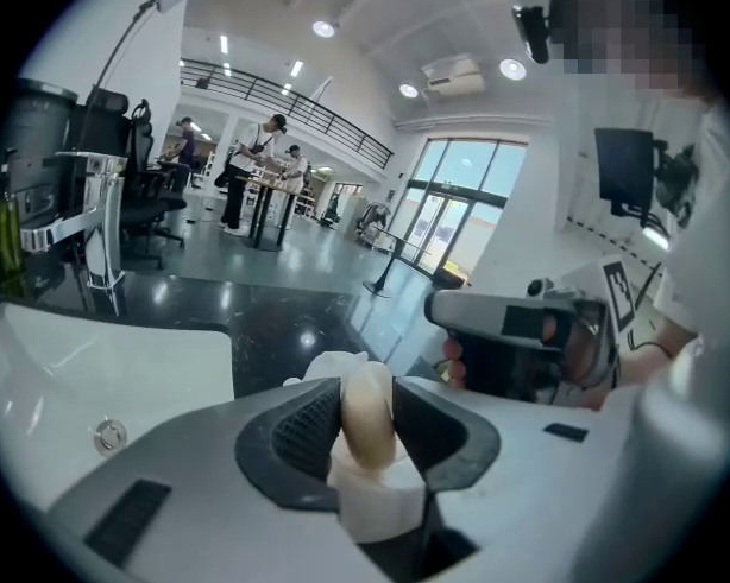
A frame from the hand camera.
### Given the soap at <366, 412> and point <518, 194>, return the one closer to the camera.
The soap at <366, 412>, by the look of it.

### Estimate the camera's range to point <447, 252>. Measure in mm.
Depth: 4332 mm.

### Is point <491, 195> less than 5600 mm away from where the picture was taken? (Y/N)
Y

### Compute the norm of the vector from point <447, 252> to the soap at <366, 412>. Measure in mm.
About 4873 mm apart.

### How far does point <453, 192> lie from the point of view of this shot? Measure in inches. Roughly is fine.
164 in from the camera.

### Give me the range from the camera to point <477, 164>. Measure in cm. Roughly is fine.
Roughly 365 cm.

